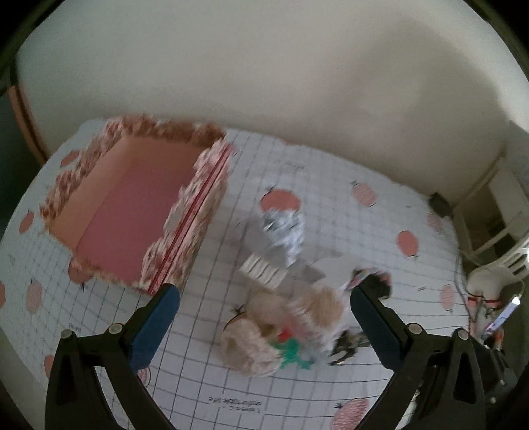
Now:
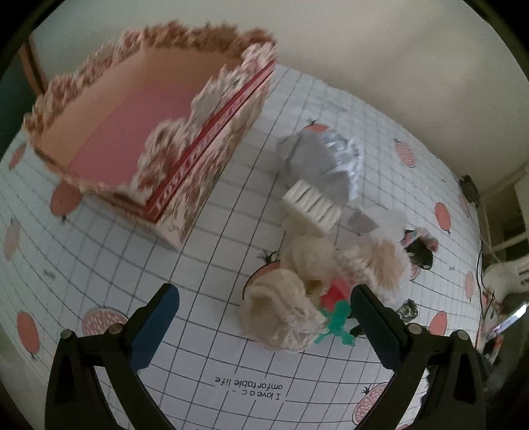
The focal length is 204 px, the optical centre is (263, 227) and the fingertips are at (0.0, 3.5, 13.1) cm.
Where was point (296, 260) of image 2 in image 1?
[255, 311]
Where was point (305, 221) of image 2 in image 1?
[257, 284]
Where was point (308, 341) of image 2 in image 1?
[273, 367]
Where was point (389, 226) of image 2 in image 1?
[335, 274]
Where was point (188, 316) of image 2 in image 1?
[185, 354]
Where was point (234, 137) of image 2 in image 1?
[203, 223]
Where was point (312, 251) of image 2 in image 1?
[266, 304]
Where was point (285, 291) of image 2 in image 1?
[243, 334]
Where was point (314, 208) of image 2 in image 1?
[263, 274]
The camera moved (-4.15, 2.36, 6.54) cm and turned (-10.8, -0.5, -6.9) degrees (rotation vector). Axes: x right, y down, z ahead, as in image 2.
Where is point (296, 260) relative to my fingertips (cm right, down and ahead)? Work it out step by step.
Match in image 1: (255, 311)
Lens distortion: small
With the camera's turn undone = (255, 311) rotated by (10.8, 0.5, 6.9) degrees = (250, 268)
Shift in x = 250 - 296 = -46 px
Pixels from centre = 250 - 263 = -13 px
Depth = (focal length * move right - pixels from centre * move ahead) / shift = (204 * (-4.15) - (-13) * 6.54) / (-46) = (-846.6 - (-85.02)) / (-46) = -761.58 / (-46) = 16.6 cm
Right of the camera = (x - centre x) * depth / focal length = (296 - 263) * 16.6 / 204 = 2.7 cm
Down from the camera = (y - centre y) * depth / focal length = (260 - 227) * 16.6 / 204 = 2.7 cm
Offset = (right, down, depth) - fingertips = (2.7, 2.7, 16.6) - (0.0, 3.5, 13.1) = (2.7, -0.8, 3.5) cm
Between the fingers? no
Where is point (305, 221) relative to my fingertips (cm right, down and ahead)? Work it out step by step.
Match in image 1: (257, 284)
Lens distortion: small
With the camera's turn undone = (257, 284) rotated by (10.8, 0.5, 6.9) degrees = (255, 243)
Shift in x = 255 - 305 = -50 px
Pixels from centre = 255 - 263 = -8 px
Depth = (focal length * move right - pixels from centre * move ahead) / shift = (204 * (-4.15) - (-8) * 6.54) / (-50) = (-846.6 - (-52.32)) / (-50) = -794.28 / (-50) = 15.9 cm
Right of the camera = (x - centre x) * depth / focal length = (305 - 263) * 15.9 / 204 = 3.3 cm
Down from the camera = (y - centre y) * depth / focal length = (221 - 227) * 15.9 / 204 = -0.5 cm
Offset = (right, down, depth) - fingertips = (3.3, -0.5, 15.9) - (0.0, 3.5, 13.1) = (3.3, -4.0, 2.8) cm
Between the fingers? no
